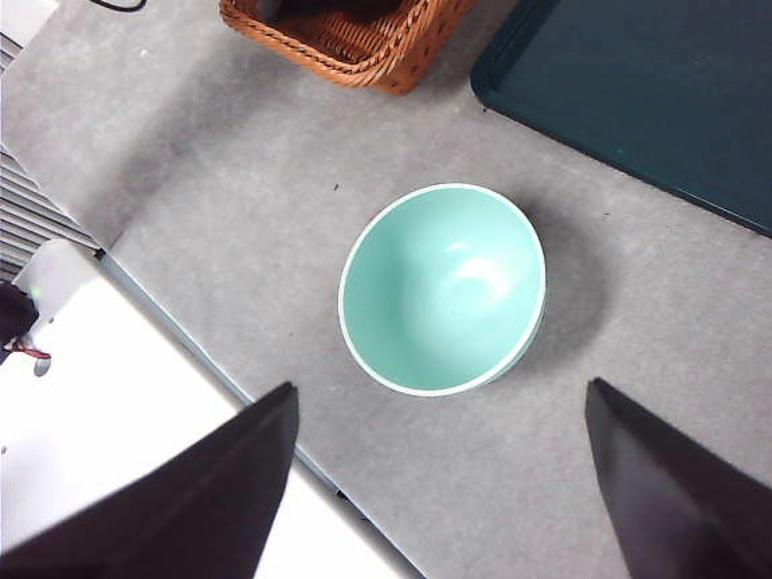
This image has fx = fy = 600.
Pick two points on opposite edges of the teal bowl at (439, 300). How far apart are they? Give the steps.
Physical span ≈ 11.7 cm
Edges: (441, 184), (441, 394)
Span in the image = 394 − 184 = 210 px
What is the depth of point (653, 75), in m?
0.377
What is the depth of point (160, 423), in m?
0.426
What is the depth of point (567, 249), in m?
0.363
